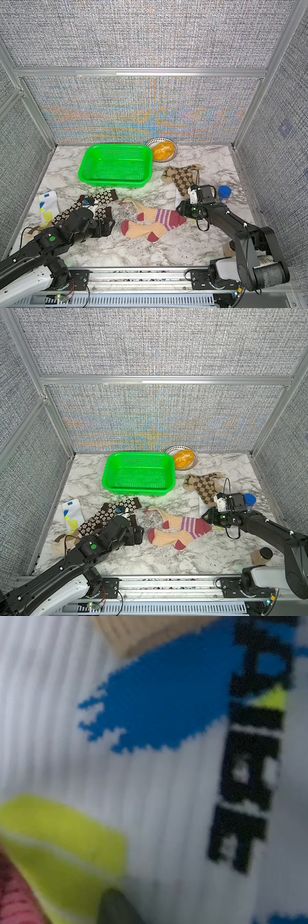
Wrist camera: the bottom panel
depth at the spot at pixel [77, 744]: 10.6cm
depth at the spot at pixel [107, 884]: 11.0cm
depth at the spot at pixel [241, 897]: 10.3cm
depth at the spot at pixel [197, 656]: 9.6cm
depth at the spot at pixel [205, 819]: 10.1cm
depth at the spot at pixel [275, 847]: 10.5cm
